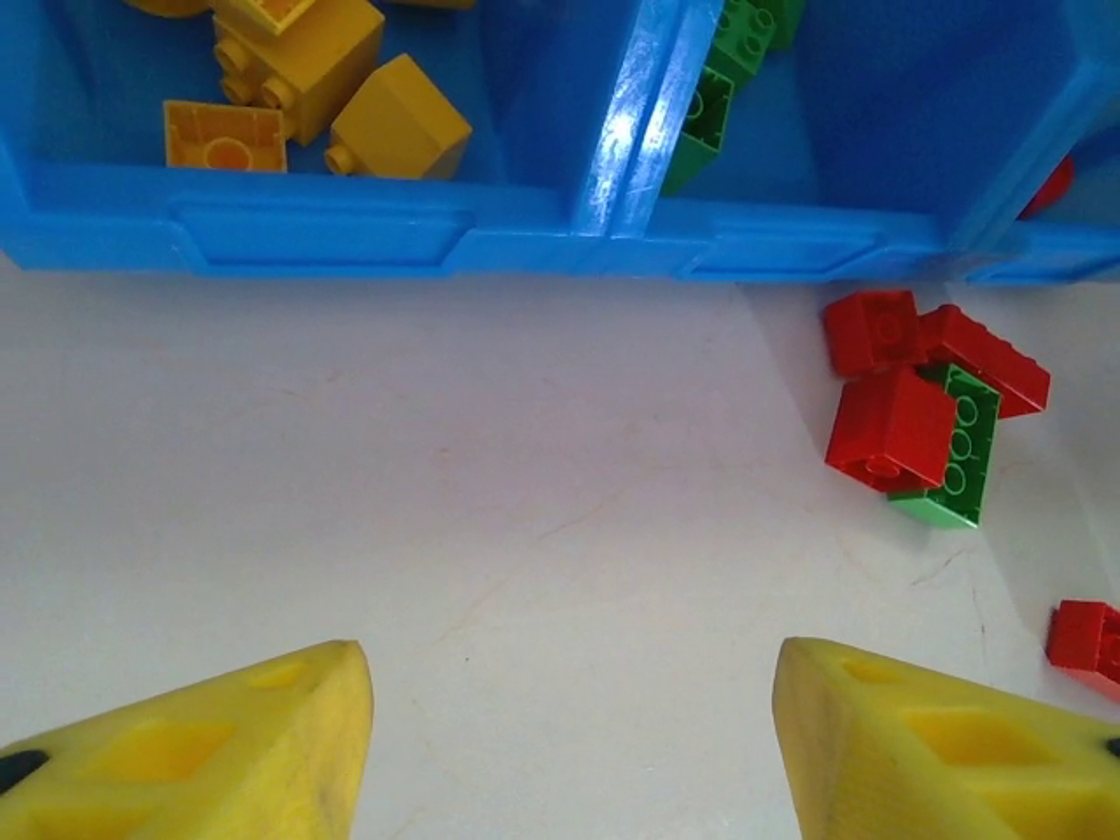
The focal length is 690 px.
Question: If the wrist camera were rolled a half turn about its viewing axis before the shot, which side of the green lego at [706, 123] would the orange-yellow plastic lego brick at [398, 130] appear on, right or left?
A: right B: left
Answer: A: right

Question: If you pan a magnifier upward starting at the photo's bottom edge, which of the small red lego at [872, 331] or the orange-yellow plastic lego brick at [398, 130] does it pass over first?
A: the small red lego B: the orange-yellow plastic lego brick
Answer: A: the small red lego

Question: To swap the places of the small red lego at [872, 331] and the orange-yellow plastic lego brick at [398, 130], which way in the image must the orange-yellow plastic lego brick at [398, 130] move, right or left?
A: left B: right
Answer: B: right

